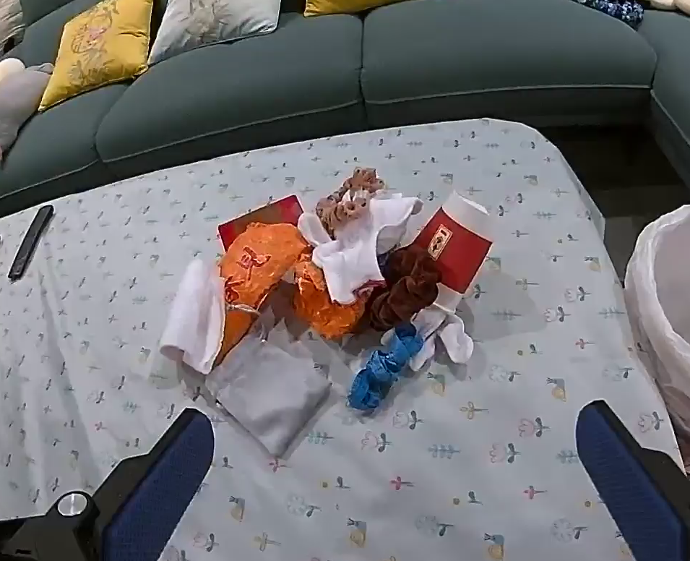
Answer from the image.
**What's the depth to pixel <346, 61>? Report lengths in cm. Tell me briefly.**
From the viewpoint of this photo, pixel <346, 61> is 90.3 centimeters away.

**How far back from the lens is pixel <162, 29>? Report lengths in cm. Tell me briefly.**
Along the camera's viewing axis, pixel <162, 29> is 110.5 centimeters out.

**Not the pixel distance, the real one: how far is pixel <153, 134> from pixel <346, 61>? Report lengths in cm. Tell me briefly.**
The distance separating pixel <153, 134> and pixel <346, 61> is roughly 49.1 centimeters.

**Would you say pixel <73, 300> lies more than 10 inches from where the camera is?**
yes

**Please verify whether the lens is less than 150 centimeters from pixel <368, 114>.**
yes

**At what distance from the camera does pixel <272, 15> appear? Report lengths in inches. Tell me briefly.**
The z-distance from the camera to pixel <272, 15> is 41.2 inches.

